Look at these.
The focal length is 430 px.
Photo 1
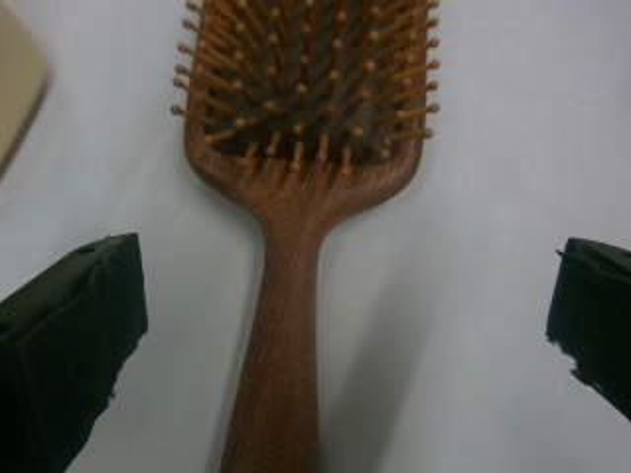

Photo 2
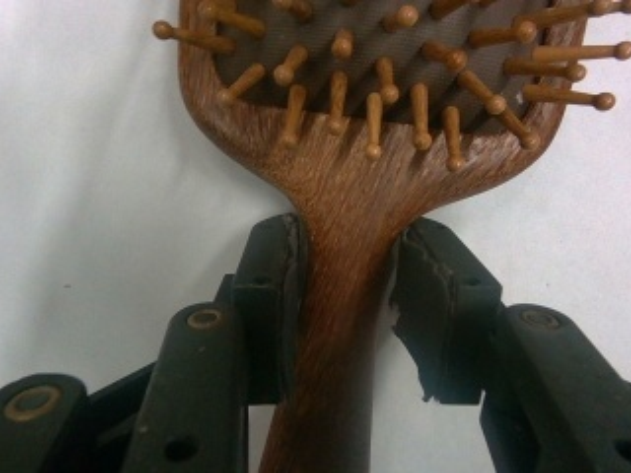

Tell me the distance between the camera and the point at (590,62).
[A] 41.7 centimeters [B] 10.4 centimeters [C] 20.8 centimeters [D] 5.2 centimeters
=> [B] 10.4 centimeters
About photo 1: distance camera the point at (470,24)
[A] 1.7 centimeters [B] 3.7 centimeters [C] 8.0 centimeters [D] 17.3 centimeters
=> [D] 17.3 centimeters
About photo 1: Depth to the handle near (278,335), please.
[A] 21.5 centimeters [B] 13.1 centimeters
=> [B] 13.1 centimeters
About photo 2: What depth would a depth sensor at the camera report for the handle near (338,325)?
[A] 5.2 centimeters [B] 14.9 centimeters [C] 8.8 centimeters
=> [C] 8.8 centimeters
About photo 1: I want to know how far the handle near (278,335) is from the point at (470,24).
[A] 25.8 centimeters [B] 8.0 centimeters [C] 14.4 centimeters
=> [C] 14.4 centimeters
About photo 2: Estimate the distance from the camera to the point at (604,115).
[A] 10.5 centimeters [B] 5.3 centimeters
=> [A] 10.5 centimeters
